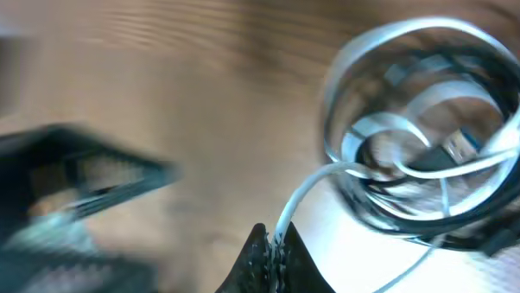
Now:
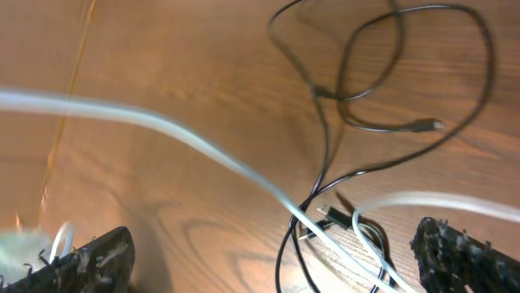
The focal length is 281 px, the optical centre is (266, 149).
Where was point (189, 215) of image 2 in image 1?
[205, 229]
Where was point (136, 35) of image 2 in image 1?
out of view
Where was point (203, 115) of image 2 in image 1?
[204, 89]
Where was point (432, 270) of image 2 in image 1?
on the gripper
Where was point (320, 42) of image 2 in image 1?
out of view
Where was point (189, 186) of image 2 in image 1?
[200, 190]
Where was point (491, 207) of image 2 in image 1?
out of view
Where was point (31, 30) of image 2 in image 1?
out of view
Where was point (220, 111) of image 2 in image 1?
[227, 84]
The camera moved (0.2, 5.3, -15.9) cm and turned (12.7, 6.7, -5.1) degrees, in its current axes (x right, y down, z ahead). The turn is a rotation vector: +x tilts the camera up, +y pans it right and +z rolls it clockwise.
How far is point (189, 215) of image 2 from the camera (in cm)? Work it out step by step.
Same point in image 1: (205, 229)
Lens distortion: small
With the camera's turn undone = (205, 229) rotated by (-12.7, -6.7, 5.1) degrees = (151, 298)
Shift in y = 298 − 215 = 83 px
Pixels from centre = 298 − 149 = 149 px
Depth = (focal length × move down − pixels from centre × move ahead) / shift = (281 × 5.3 − 149 × (-15.9)) / 83 = (1489.3 − (-2369.1)) / 83 = 3858.4 / 83 = 46.5 cm
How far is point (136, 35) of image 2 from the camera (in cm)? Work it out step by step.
Same point in image 1: out of view, so can't triangulate
Depth ≈ 63.3 cm
